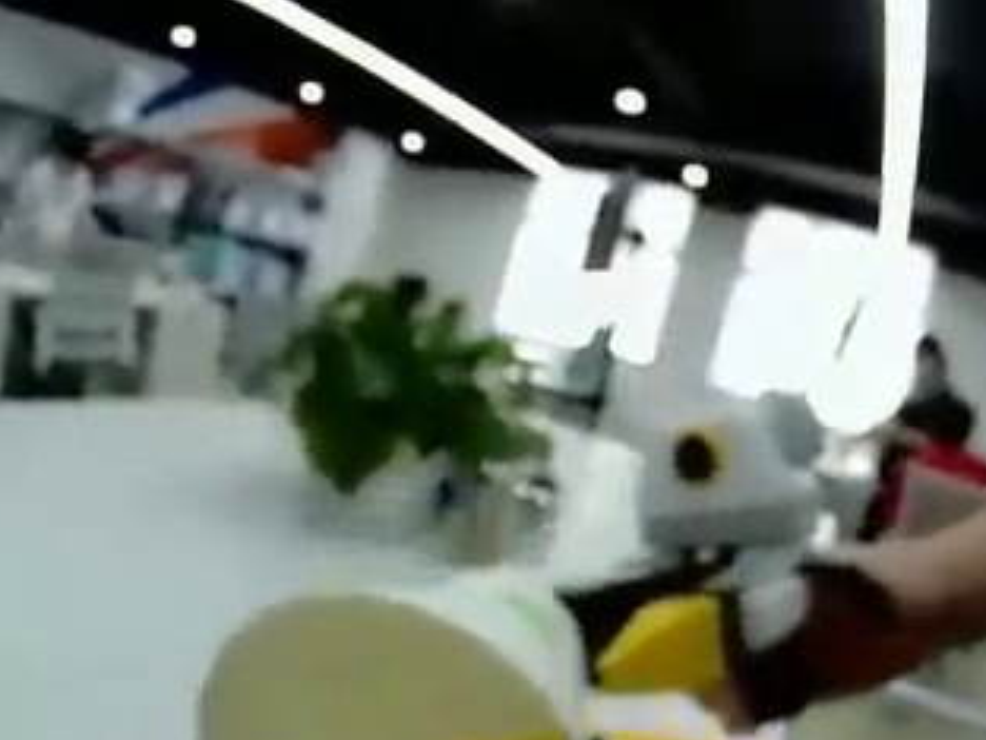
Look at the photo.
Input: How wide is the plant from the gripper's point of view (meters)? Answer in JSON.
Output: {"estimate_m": 0.29}
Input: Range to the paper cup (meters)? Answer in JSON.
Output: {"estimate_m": 0.10}
